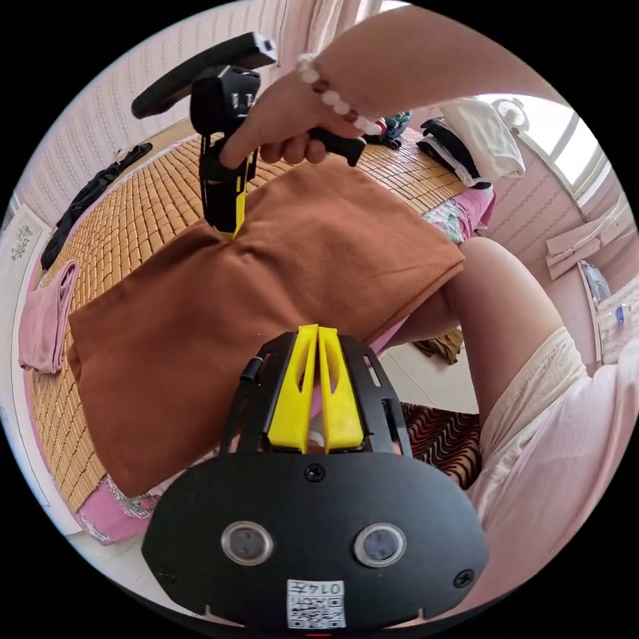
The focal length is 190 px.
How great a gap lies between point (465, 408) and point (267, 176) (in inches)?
45.19

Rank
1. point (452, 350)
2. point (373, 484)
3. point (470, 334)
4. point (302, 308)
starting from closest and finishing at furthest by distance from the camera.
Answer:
point (373, 484) < point (302, 308) < point (470, 334) < point (452, 350)

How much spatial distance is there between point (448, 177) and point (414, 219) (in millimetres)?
453

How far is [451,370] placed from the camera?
0.758 meters

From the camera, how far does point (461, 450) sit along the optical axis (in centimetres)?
20.2

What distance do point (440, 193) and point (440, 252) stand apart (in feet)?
0.993

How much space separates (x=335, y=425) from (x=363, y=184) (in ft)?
1.073

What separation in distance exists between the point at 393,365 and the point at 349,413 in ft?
2.457

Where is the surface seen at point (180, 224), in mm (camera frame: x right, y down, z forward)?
(-248, -176, 242)

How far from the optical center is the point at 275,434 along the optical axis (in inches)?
2.40

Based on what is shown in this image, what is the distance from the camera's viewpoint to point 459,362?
77.3 cm

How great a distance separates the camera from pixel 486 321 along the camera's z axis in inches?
9.38

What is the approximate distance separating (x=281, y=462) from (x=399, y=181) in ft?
1.655

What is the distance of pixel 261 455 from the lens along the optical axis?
49 mm

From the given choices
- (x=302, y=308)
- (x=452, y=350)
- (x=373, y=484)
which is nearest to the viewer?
(x=373, y=484)

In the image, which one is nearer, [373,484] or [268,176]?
[373,484]

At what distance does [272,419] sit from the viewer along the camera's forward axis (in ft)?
0.217

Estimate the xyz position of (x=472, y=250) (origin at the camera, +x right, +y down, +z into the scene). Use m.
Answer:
(0.294, -0.147, 0.280)

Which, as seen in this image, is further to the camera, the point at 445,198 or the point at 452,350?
the point at 452,350

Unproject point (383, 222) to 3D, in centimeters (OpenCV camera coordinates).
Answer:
(8.5, -14.3, 23.0)

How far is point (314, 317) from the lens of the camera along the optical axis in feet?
0.599

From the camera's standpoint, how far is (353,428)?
6.5 centimetres

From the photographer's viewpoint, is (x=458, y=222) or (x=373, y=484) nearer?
(x=373, y=484)
